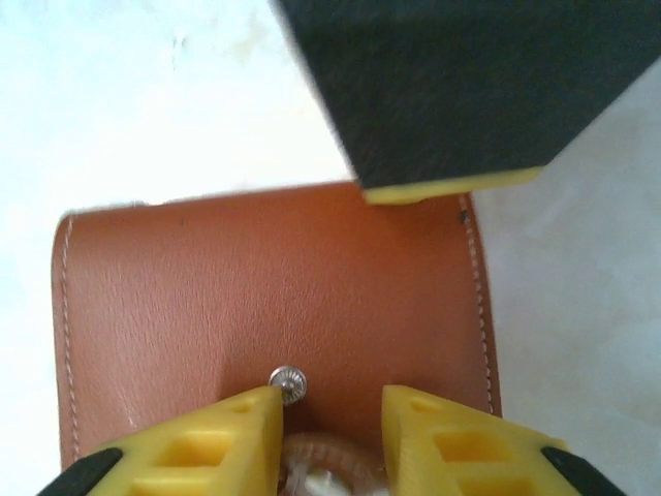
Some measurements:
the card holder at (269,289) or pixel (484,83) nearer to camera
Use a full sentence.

Of the card holder at (269,289) and pixel (484,83), nearest the camera position is pixel (484,83).

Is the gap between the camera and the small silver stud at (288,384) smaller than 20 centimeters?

Yes.

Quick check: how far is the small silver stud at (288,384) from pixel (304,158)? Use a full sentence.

From the small silver stud at (288,384) to pixel (304,158) it is 6.4 centimeters.

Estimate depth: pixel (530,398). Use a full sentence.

Pixel (530,398) appears at a camera distance of 11.9 centimeters.

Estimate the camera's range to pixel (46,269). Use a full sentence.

In camera coordinates, pixel (46,269) has a depth of 11.7 centimeters.

